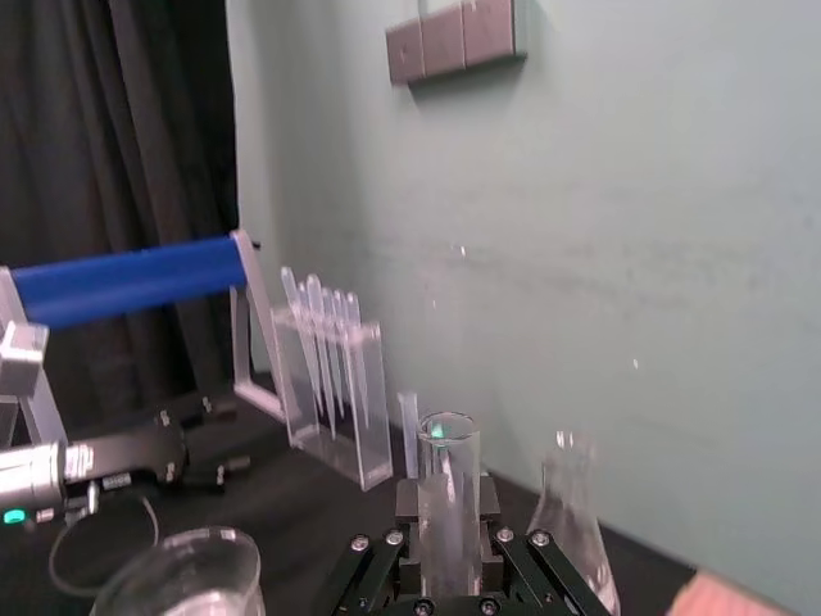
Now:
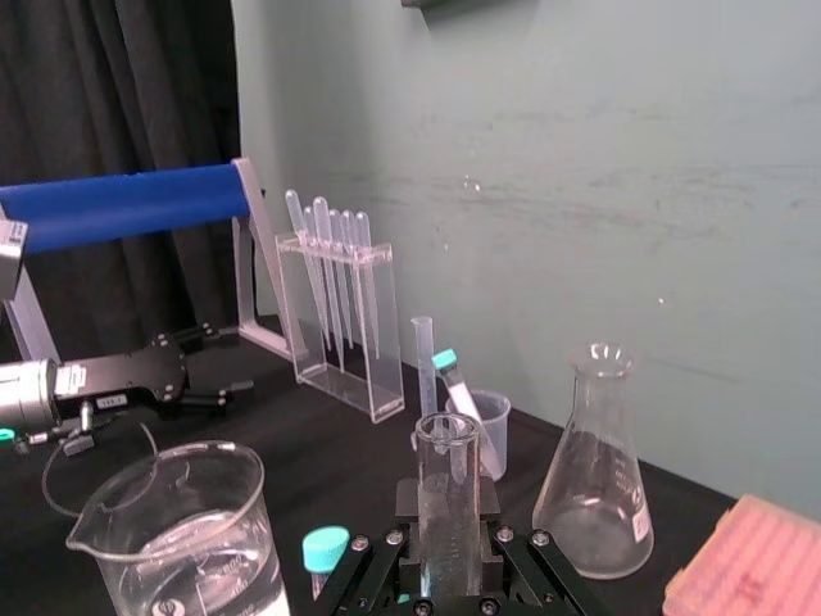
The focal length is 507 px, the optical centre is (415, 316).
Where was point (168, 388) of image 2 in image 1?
[170, 466]
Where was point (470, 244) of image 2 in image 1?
[457, 303]
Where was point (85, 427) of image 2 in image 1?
[92, 509]
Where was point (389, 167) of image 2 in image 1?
[380, 227]
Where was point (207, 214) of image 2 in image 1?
[206, 287]
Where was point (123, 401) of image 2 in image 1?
[128, 480]
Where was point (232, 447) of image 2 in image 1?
[233, 535]
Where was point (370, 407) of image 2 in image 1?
[359, 476]
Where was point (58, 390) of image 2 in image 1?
[67, 472]
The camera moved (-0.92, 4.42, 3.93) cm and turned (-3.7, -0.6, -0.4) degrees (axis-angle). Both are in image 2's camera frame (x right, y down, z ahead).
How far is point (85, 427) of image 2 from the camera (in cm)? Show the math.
In image 1: (92, 509)
Lens distortion: small
Corrected for the turn = (92, 509) rotated by (3.7, 0.6, 0.4) degrees = (105, 469)
Shift in y = 469 - 427 = 42 px
Pixels from centre = 469 - 316 = 153 px
Depth = (focal length × move down - pixels from centre × move ahead) / shift = (507 × 4.42 - 153 × 3.93) / 42 = (2240.94 - 601.29) / 42 = 1639.65 / 42 = 39.0 cm
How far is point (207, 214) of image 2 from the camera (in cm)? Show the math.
In image 1: (206, 287)
Lens distortion: small
Corrected for the turn = (206, 287) rotated by (3.7, 0.6, 0.4) degrees = (211, 253)
Shift in y = 253 - 214 = 39 px
Pixels from centre = 253 - 316 = -63 px
Depth = (focal length × move down - pixels from centre × move ahead) / shift = (507 × 4.42 - (-63) × 3.93) / 39 = (2240.94 - (-247.59)) / 39 = 2488.53 / 39 = 63.8 cm
